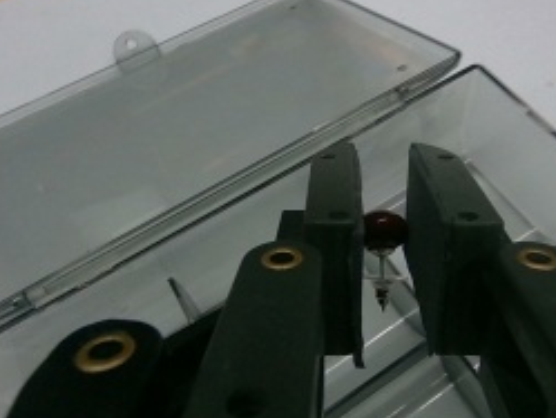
By my estimate, pixel (257, 128) is 8.4 inches from the camera.
As the crow flies, pixel (257, 128) to pixel (27, 347) is 4.6 inches.
In this photo, of pixel (528, 258) and pixel (27, 347), the more distant one is pixel (27, 347).
Pixel (496, 166) sits 7.3 inches from the camera.
The extra depth of pixel (447, 128) over pixel (74, 345) is 5.0 inches.
Along the camera's viewing axis, pixel (300, 19) is 9.7 inches out.
